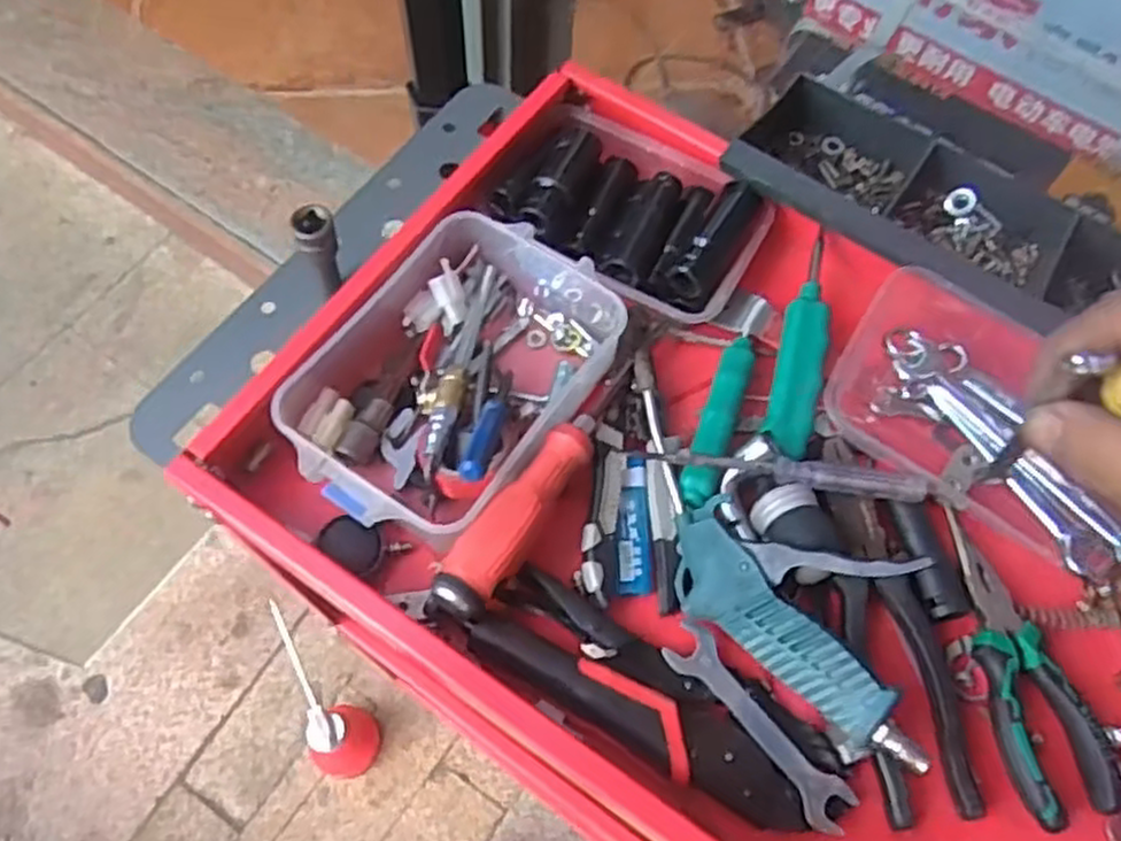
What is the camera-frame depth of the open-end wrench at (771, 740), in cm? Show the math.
Edge pixels: (685, 618), (851, 807)
True span across the line of sight ≈ 12.5 cm
Apparent span = √((851 - 685)² + (807 - 618)²) = 252 px
Focal length ≈ 880 px
Distance = focal length · true span / apparent span = 880 · 12.5 / 252 = 43.7 cm
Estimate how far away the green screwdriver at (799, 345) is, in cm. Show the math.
Edge pixels: (822, 233), (777, 450)
True span across the line of sight ≈ 13.2 cm
Apparent span = √((822 - 777)² + (450 - 233)²) = 222 px
Distance = focal length · true span / apparent span = 880 · 13.2 / 222 = 52.3 cm
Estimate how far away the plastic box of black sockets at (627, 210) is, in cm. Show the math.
Edge pixels: (518, 153), (747, 267)
True span across the line of sight ≈ 16.2 cm
Apparent span = √((747 - 518)² + (267 - 153)²) = 256 px
Distance = focal length · true span / apparent span = 880 · 16.2 / 256 = 55.7 cm
